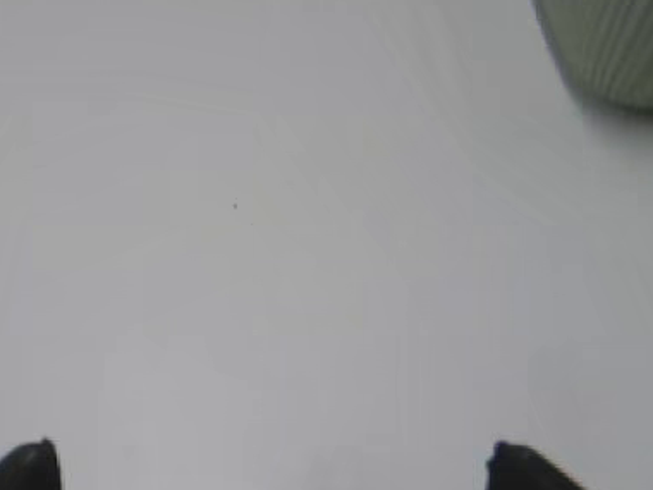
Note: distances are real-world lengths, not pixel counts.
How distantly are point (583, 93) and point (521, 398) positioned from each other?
181 millimetres

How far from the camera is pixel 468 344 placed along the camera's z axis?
1.236 feet

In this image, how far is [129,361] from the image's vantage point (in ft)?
1.15

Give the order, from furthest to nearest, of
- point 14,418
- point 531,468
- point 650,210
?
point 650,210, point 14,418, point 531,468

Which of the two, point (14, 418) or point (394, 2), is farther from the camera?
point (394, 2)

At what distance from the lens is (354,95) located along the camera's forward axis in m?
0.44

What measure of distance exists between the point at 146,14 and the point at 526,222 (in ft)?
0.75

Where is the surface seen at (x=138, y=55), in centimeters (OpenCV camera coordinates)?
(-9.9, -9.9, 44.1)

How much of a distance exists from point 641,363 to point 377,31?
0.718 feet

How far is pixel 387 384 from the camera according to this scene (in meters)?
0.36

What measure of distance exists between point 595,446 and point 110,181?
246mm

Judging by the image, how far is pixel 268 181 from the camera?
40.8cm

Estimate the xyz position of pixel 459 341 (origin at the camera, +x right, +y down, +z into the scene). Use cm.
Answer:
(5.8, 4.3, 37.7)

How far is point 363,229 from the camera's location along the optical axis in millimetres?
400

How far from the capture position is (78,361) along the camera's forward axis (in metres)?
0.35

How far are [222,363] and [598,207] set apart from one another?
7.98 inches

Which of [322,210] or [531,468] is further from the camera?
[322,210]

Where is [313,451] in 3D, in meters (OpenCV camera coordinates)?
(-0.005, 0.084, 0.339)

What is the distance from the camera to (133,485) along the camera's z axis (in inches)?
12.69

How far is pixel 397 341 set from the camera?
372 millimetres

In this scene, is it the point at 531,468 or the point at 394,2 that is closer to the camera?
the point at 531,468

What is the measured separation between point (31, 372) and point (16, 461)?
252 mm

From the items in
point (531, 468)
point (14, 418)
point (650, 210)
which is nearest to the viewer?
point (531, 468)
